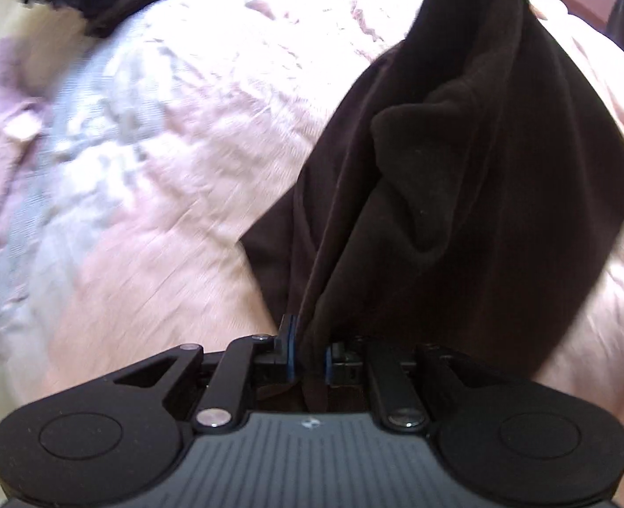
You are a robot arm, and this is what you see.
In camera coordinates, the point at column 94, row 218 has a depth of 17.4 inches.
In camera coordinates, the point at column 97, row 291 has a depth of 16.9 inches.
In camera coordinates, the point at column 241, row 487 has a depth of 1.7 inches.
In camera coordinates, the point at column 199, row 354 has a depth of 3.6 inches.
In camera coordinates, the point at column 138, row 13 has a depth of 17.3 inches.
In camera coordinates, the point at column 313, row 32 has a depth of 11.8 inches.
